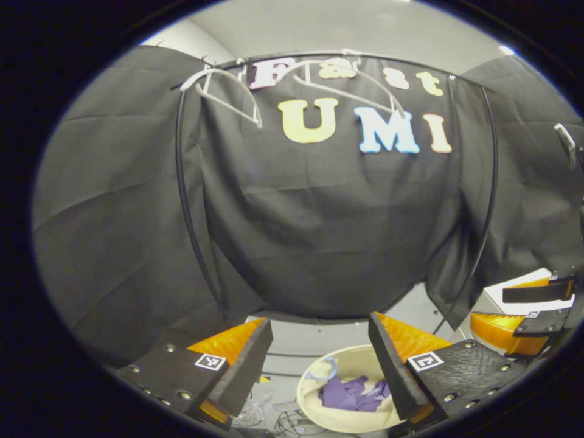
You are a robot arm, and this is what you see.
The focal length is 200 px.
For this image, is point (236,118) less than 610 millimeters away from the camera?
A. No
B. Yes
A
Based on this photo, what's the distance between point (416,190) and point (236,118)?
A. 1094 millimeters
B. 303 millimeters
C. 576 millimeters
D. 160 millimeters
A
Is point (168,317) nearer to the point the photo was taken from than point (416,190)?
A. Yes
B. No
A
